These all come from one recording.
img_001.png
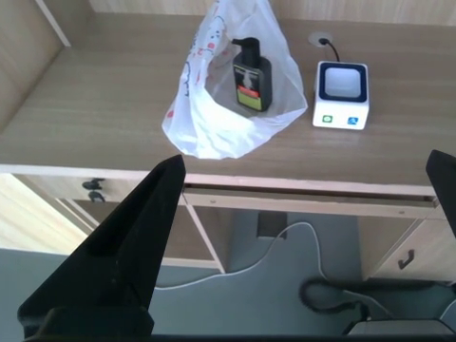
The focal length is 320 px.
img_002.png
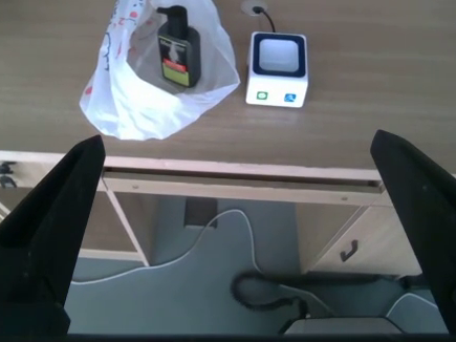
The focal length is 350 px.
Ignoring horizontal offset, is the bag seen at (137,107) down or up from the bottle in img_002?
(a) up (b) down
(b) down

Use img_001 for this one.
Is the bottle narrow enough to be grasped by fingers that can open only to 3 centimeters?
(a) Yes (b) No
(b) No

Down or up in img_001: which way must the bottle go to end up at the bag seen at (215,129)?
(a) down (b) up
(a) down

